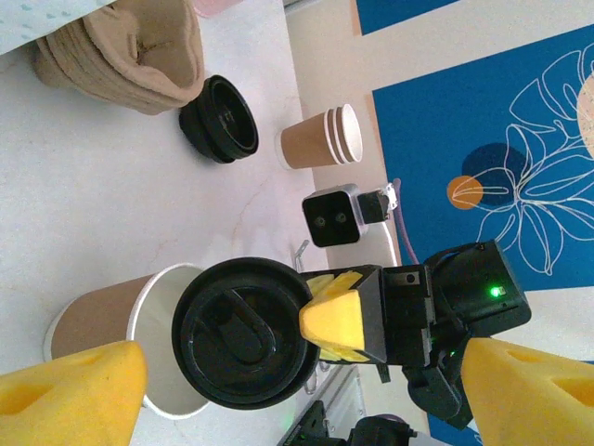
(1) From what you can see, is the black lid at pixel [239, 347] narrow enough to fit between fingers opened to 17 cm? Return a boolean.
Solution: True
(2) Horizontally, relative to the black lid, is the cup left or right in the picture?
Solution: left
